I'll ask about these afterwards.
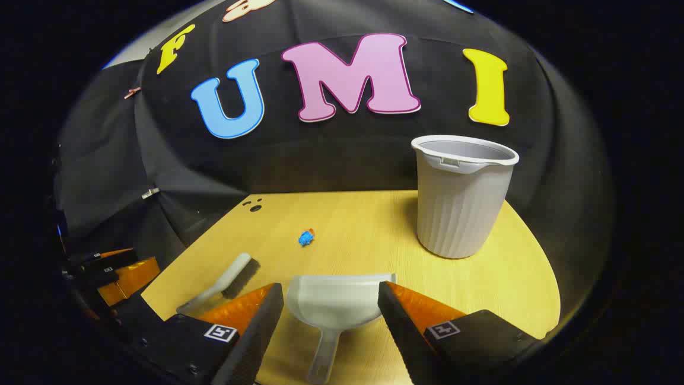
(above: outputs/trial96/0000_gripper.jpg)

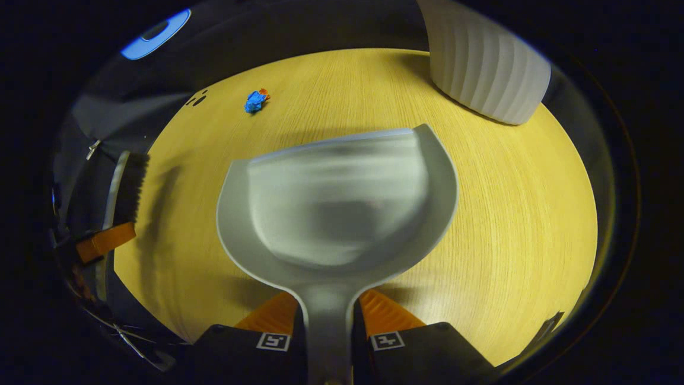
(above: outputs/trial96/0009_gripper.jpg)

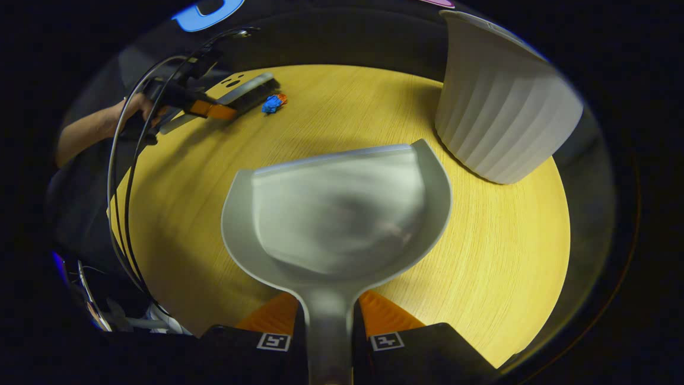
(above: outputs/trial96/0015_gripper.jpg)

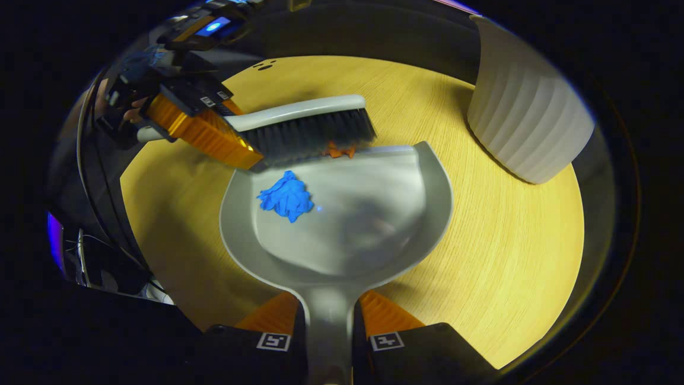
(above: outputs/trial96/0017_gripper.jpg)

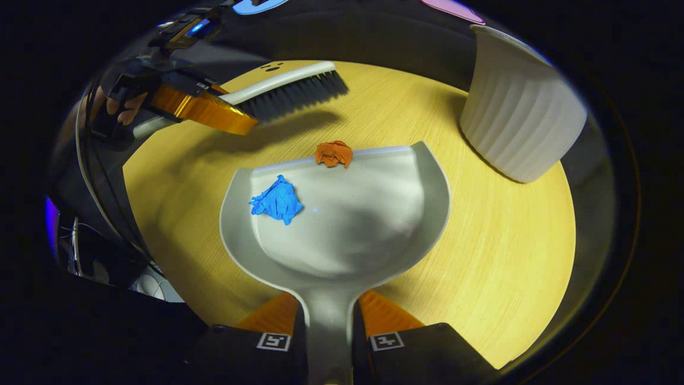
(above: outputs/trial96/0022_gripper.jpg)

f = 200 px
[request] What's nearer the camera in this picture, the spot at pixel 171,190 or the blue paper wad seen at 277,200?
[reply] blue paper wad seen at 277,200
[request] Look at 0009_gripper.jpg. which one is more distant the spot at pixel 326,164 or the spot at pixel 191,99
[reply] spot at pixel 191,99
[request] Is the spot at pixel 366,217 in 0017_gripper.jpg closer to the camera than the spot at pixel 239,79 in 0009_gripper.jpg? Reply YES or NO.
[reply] YES
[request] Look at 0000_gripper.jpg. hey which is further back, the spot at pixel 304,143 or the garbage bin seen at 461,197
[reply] spot at pixel 304,143
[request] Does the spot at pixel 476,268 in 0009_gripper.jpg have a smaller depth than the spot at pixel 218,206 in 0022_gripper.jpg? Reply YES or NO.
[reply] YES
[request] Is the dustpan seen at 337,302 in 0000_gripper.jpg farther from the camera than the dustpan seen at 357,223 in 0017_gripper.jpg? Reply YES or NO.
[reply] YES
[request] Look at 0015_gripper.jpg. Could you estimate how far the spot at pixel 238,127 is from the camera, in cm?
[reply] 28.7
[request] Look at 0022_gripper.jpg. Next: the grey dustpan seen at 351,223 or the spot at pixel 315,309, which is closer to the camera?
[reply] spot at pixel 315,309
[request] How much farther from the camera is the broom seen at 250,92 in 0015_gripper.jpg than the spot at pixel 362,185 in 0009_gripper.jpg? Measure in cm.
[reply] 12.7
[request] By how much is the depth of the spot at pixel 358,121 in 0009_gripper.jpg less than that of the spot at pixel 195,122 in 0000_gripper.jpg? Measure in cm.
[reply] 35.6
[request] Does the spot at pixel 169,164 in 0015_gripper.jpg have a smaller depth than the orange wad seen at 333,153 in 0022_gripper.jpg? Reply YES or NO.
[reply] NO
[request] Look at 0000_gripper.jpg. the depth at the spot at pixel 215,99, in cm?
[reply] 50.8
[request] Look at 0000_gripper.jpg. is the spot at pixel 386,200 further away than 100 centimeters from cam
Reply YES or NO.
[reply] NO
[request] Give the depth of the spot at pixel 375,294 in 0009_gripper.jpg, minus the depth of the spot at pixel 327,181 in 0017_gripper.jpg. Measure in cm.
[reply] -6.2
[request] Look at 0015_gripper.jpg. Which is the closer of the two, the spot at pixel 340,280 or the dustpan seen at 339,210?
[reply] spot at pixel 340,280
